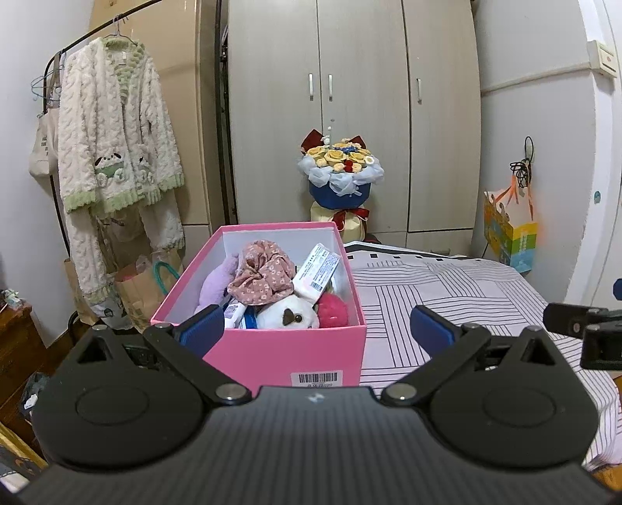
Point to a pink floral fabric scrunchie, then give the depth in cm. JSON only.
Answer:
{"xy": [261, 277], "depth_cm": 35.8}

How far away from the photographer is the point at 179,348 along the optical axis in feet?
0.257

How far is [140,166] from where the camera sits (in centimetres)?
93.1

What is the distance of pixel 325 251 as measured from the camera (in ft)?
1.350

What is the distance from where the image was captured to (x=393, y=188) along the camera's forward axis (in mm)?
1141

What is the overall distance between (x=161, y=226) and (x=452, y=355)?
4.311ft

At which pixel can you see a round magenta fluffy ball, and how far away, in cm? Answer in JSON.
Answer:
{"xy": [334, 309], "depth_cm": 35.9}

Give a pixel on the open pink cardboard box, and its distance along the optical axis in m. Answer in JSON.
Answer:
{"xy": [272, 350], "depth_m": 0.244}

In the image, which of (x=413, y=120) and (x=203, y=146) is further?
(x=203, y=146)

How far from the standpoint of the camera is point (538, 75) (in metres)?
0.623

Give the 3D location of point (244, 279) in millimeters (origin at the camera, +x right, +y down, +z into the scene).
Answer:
(-87, 49, 355)

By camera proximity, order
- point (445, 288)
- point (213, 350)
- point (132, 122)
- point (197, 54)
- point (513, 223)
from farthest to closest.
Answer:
point (197, 54)
point (132, 122)
point (513, 223)
point (445, 288)
point (213, 350)

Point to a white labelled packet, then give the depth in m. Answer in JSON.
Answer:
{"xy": [317, 270], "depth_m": 0.390}

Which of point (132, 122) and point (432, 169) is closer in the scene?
point (132, 122)

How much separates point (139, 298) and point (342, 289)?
0.954 metres

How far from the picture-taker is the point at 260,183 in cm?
111.6

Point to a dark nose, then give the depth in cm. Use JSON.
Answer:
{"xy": [287, 314], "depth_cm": 32.1}

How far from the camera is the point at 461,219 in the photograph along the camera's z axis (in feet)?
3.924

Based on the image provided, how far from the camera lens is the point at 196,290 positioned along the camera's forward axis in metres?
0.363

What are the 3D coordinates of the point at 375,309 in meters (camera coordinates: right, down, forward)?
(0.099, 0.111, 0.451)

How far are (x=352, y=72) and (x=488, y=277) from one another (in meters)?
0.877

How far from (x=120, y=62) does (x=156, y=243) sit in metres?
0.800
